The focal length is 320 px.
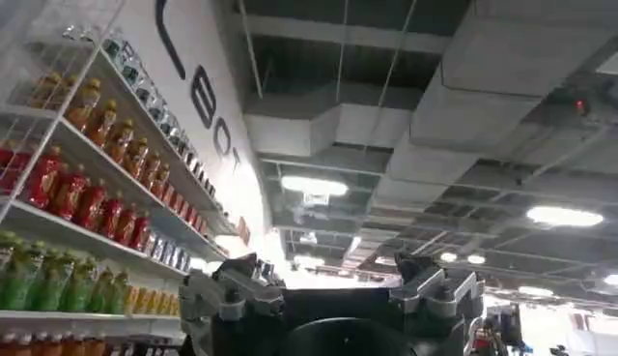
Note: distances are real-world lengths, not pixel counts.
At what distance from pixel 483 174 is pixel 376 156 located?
35.33 inches

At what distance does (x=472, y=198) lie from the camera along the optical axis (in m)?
3.001

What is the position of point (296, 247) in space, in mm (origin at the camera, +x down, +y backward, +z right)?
(864, -4421, -220)

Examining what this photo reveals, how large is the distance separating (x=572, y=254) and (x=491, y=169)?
167.8 centimetres

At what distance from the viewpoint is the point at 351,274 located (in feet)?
14.221

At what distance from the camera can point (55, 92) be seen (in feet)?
2.874

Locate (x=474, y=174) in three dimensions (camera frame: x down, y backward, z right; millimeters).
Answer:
(-80, -2636, 1339)

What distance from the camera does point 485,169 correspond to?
2.641 m

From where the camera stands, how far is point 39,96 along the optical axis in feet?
2.839

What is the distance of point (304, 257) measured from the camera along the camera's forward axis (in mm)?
4396

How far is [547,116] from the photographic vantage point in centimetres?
204.1

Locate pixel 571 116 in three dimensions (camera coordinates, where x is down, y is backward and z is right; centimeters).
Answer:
(-43.2, -202.2, 165.2)

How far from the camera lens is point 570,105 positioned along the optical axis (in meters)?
2.054

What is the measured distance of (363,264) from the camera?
4376 mm
